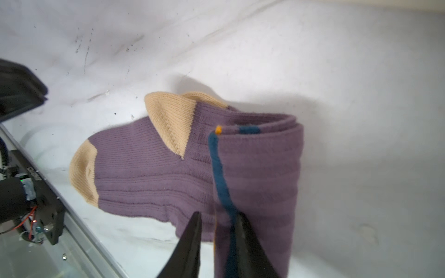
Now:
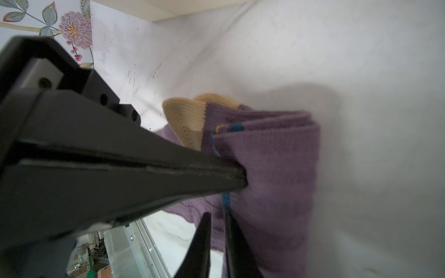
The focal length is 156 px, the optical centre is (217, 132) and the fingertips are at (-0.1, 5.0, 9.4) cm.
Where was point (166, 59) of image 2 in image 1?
[154, 32]
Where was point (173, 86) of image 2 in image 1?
[162, 65]
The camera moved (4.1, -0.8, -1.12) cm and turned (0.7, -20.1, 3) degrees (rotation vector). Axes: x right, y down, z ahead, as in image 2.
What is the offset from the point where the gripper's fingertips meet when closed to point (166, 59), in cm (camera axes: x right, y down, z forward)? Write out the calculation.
In image 1: (154, 32)
Lens distortion: small
Without the rotation = (154, 32) rotated by (-0.7, 20.1, -3) degrees = (208, 44)
Parallax in x = 208 - 166 = 42 px
Pixels from centre = 208 - 217 = -9 px
Depth = (focal length · move right - pixels from centre · move ahead) / parallax = (156 · 4.1 - (-9) · (-1.12)) / 42 = (639.6 - 10.08) / 42 = 629.52 / 42 = 15.0 cm
Right of the camera ≈ -4.9 cm
Down from the camera ≈ -6.6 cm
Offset = (right, down, depth) - fingertips = (-4.9, -6.6, 15.0) - (-0.1, 5.0, 9.4) = (-4.8, -11.6, 5.6) cm
Would the fingertips close on that exact spot? no
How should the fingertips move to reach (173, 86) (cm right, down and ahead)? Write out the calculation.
In image 1: (162, 65)
Lens distortion: small
Without the rotation = (162, 65) rotated by (-0.7, 20.1, -3) degrees = (216, 73)
Parallax in x = 216 - 173 = 43 px
Pixels from centre = 216 - 217 = -1 px
Depth = (focal length · move right - pixels from centre · move ahead) / parallax = (156 · 4.1 - (-1) · (-1.12)) / 43 = (639.6 - 1.12) / 43 = 638.48 / 43 = 14.8 cm
Right of the camera ≈ -4.2 cm
Down from the camera ≈ -4.1 cm
Offset = (right, down, depth) - fingertips = (-4.2, -4.1, 14.8) - (-0.1, 5.0, 9.4) = (-4.1, -9.1, 5.4) cm
Would the fingertips close on that exact spot? no
